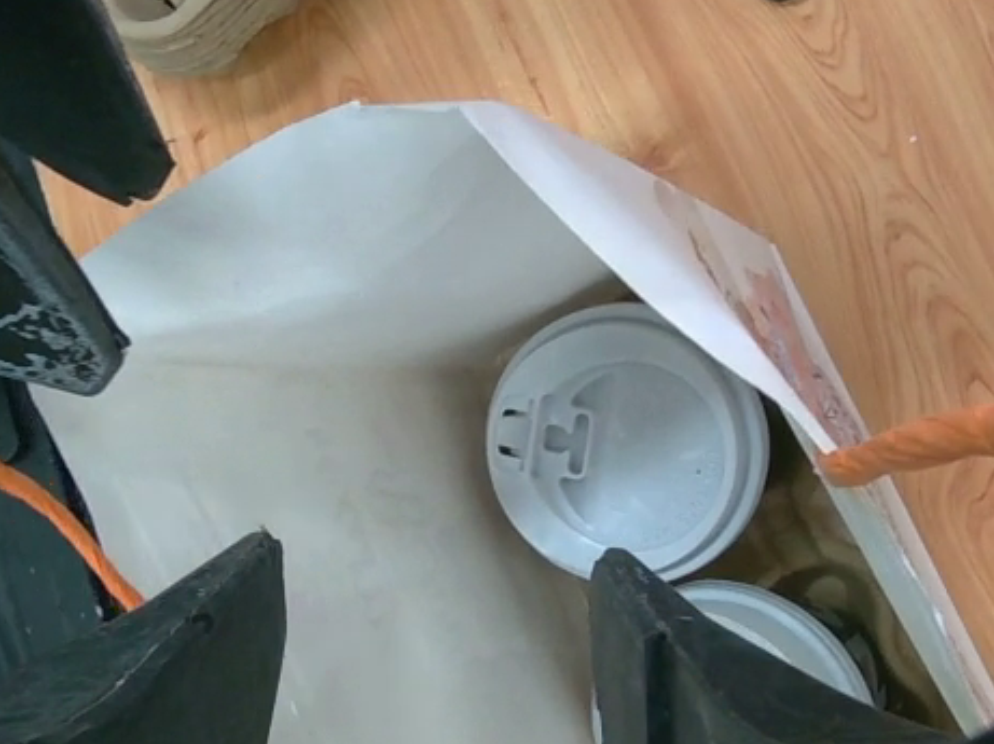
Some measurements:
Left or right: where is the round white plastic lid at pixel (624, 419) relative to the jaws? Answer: right
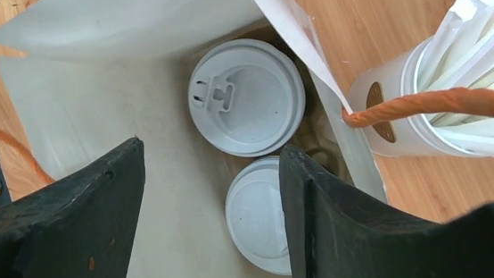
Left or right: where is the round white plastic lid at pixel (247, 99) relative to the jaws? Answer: right
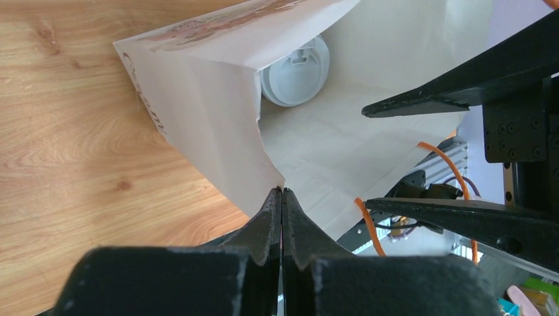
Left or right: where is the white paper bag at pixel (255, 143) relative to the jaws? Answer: left
